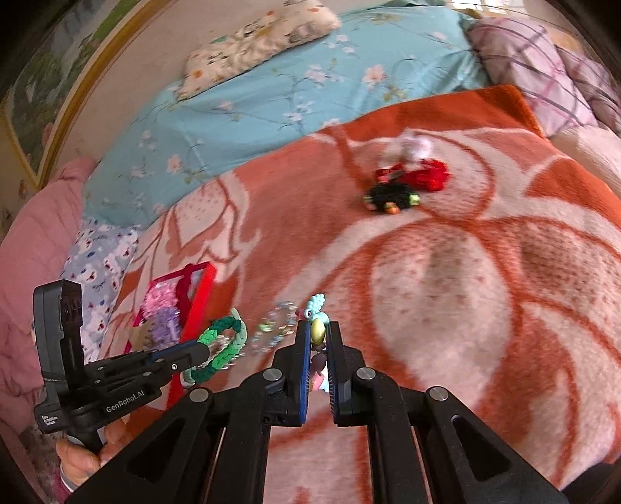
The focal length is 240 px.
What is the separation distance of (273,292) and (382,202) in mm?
186

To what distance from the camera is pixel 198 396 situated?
61 millimetres

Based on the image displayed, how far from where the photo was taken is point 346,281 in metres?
0.264

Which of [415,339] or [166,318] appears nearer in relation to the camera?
[415,339]

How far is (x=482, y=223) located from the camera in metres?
0.214

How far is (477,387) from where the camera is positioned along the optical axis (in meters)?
0.126

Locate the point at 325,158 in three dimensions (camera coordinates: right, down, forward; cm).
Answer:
(2.1, -22.6, 46.6)

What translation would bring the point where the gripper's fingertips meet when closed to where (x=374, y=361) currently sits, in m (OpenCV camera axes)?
(0.048, 0.042, 0.054)

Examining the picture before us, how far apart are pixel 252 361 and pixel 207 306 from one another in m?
0.201

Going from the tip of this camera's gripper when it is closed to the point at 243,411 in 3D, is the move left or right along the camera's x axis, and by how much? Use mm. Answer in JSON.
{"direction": "left", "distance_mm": 22}

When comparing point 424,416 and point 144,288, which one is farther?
point 144,288

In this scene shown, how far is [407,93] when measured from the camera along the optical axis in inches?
17.15

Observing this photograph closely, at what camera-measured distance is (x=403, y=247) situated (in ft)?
0.826

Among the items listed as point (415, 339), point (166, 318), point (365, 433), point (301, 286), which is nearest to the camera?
point (365, 433)

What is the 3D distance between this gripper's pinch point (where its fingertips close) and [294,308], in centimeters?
14.8

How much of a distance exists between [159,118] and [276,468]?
29.62 inches

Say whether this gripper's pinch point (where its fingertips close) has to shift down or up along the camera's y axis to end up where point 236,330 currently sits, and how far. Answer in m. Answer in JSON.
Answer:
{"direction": "down", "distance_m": 0.021}

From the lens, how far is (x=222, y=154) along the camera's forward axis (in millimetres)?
546

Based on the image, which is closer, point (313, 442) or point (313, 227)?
point (313, 442)

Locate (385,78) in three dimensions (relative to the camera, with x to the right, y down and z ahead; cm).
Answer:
(16.8, -44.6, 42.1)

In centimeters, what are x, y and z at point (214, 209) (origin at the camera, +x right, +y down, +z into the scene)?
(-25.9, -14.4, 56.2)

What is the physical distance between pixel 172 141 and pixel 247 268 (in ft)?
1.454

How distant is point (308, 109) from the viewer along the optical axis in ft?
1.595

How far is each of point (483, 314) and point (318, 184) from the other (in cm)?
34.7

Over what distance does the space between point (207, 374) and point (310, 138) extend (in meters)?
0.507

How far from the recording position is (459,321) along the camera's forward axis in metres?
0.166

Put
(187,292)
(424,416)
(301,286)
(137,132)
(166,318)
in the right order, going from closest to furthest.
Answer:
1. (424,416)
2. (301,286)
3. (166,318)
4. (187,292)
5. (137,132)
